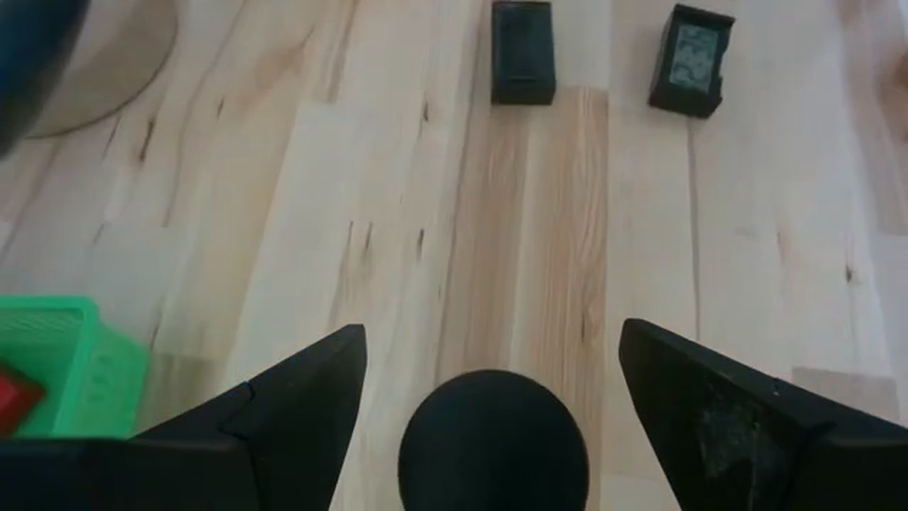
| finger alignment to the green bin at <87, 362> | 14.5 cm to the left; 3.6 cm down |
| the small black block at <525, 43> axial distance ahead of gripper | 18.5 cm |
| TCP line-up move for the small black block at <525, 43> | 2.7 cm to the right; 8.2 cm up |
| the green bin at <87, 362> depth along approach from fingertips | 4.5 cm |
